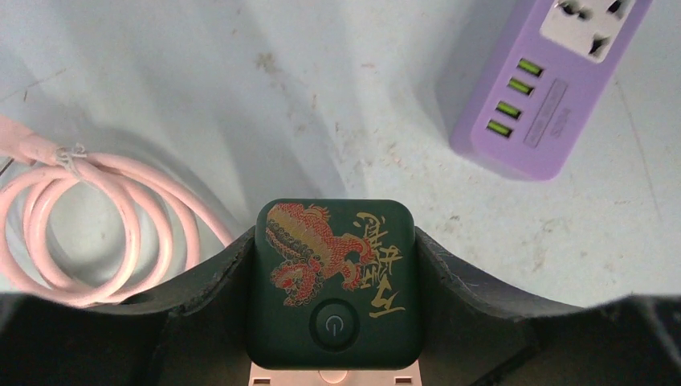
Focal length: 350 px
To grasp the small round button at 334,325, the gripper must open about 13 mm.
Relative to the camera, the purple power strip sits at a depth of 164 mm.
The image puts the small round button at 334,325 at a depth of 104 mm.
